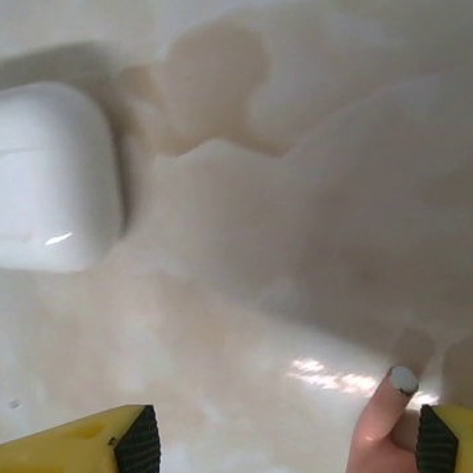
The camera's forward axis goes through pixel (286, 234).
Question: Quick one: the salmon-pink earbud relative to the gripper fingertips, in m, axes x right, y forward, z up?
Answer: 0.019, 0.011, -0.012

